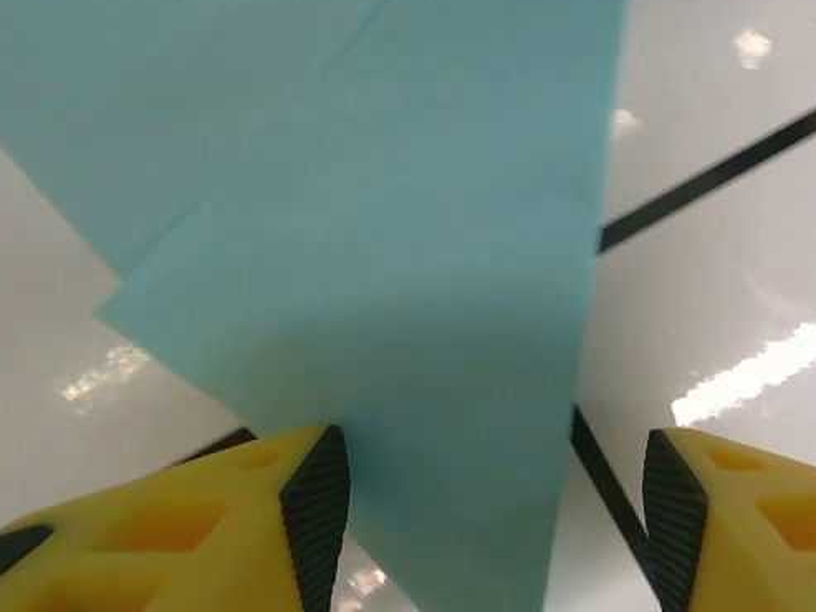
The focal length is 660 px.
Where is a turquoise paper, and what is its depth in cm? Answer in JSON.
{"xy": [363, 260], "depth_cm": 10.4}
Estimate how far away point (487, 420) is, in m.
0.11
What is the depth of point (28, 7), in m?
0.10
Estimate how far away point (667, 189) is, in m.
0.11
